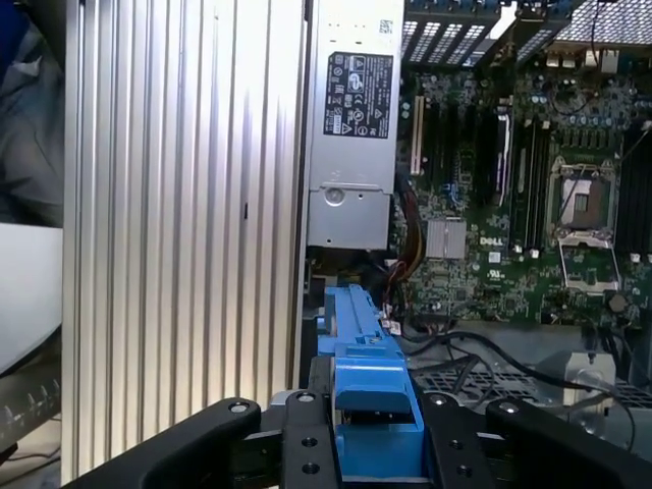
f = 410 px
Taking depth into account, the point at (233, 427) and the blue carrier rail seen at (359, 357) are 4.1 cm apart.
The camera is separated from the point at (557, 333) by 48.0 cm.
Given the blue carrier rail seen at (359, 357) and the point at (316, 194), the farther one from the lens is the point at (316, 194).
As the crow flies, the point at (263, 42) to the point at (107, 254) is 32.2 cm.
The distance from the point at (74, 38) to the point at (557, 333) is 68.6 cm.
